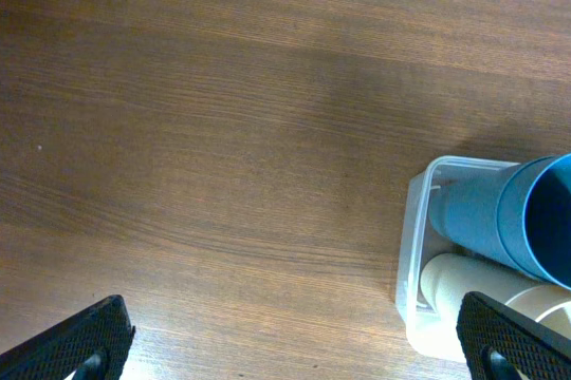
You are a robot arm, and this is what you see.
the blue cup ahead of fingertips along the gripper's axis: 18.5 cm
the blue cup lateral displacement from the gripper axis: right 21.2 cm
